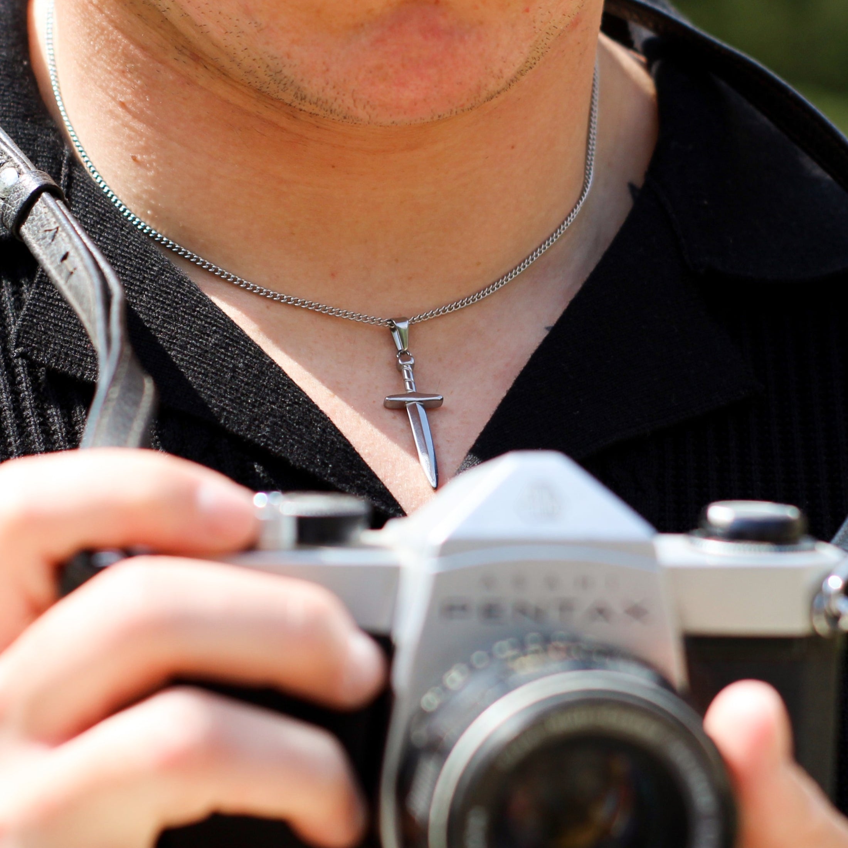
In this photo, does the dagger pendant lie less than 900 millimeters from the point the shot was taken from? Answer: yes
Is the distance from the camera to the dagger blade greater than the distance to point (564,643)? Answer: yes
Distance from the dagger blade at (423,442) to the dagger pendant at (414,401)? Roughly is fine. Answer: around 11 millimeters
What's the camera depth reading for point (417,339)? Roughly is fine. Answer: around 416 millimeters
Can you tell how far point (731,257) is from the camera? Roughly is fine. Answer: around 423 millimeters
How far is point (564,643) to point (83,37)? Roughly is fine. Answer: around 199 millimeters
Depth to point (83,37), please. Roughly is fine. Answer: around 401 millimeters
